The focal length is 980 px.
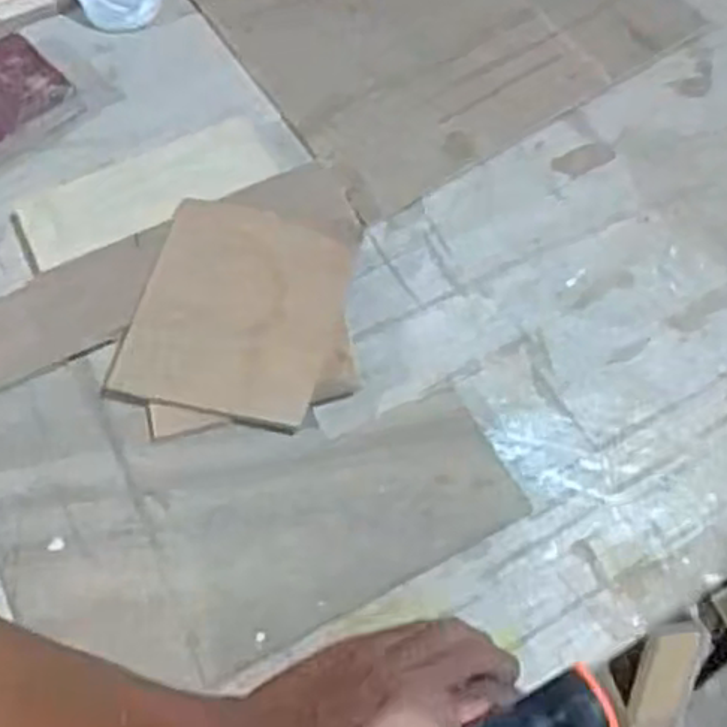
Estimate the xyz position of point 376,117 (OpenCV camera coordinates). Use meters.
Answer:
(0.009, -0.182, 0.713)

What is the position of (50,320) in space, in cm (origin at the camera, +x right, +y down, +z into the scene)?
(-19.9, -2.8, 64.0)

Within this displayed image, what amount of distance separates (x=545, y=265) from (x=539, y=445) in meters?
0.128

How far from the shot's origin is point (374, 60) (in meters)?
0.739

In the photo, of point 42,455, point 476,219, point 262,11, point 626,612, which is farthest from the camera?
point 262,11

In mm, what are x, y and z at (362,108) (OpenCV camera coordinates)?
(-1, -189, 716)

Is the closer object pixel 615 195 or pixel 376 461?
pixel 376 461

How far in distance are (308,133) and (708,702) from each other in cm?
75.4

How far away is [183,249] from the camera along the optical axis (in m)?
0.648

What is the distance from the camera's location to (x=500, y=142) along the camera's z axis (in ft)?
2.293

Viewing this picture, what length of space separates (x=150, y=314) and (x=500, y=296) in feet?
0.742

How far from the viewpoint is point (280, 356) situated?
0.617m

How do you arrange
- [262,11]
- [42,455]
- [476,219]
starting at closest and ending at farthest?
[42,455] < [476,219] < [262,11]

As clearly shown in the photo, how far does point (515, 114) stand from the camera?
0.707 metres

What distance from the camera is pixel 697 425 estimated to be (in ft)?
1.957

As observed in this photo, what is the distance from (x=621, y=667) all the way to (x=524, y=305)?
56.1 centimetres

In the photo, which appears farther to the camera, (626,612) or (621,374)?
(621,374)

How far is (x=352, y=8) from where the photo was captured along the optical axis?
773 millimetres

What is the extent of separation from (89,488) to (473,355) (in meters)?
0.247

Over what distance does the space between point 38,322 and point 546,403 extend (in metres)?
0.326

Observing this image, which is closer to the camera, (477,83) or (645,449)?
(645,449)

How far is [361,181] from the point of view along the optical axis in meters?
0.687

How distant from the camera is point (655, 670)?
3.362 ft
